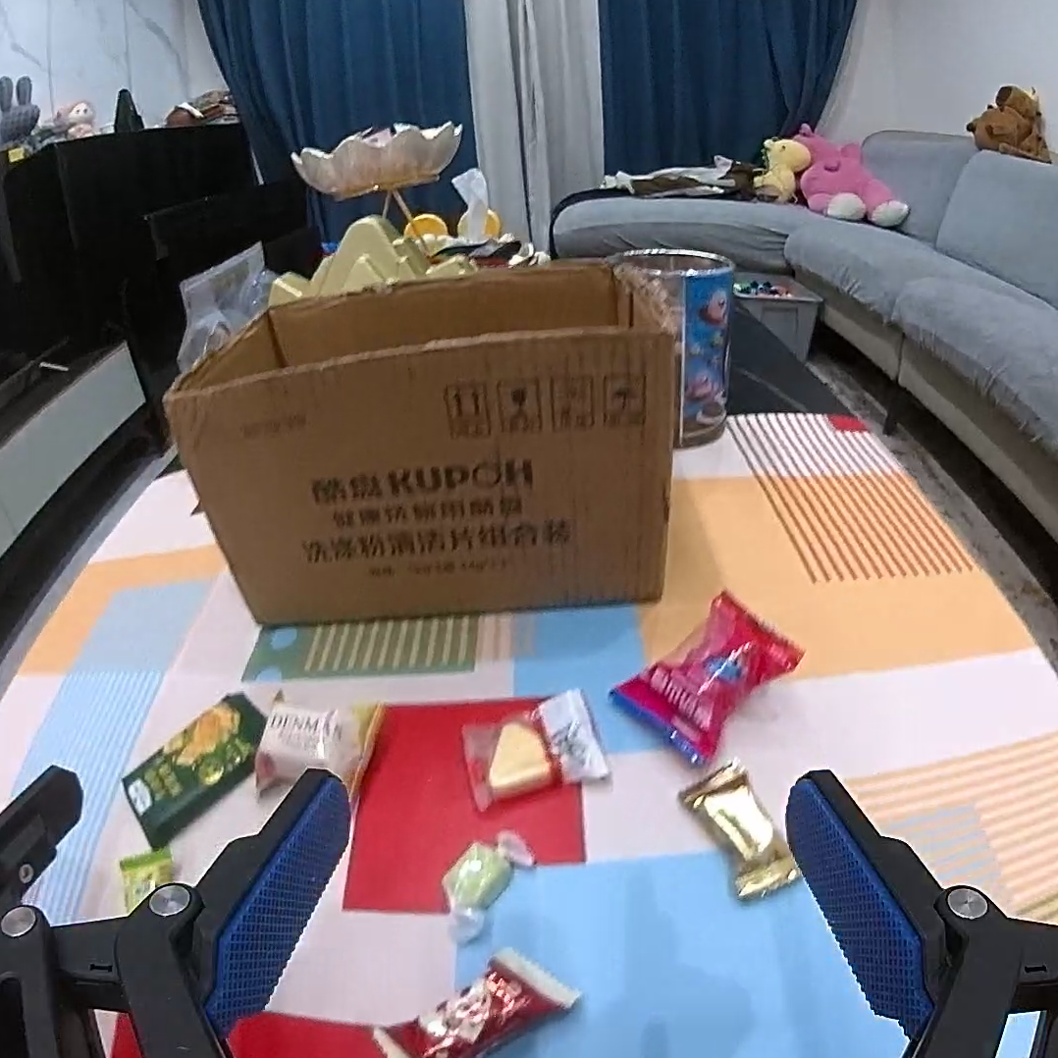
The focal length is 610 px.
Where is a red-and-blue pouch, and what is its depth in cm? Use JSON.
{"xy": [708, 678], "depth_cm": 24.6}
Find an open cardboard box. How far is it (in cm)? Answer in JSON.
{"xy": [443, 477], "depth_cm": 26.0}
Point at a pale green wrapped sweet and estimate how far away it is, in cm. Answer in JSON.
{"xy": [484, 876], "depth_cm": 20.5}
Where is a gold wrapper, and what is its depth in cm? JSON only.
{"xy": [742, 827], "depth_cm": 21.2}
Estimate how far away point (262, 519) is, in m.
0.268
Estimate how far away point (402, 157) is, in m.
0.489
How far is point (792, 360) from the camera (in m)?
0.602
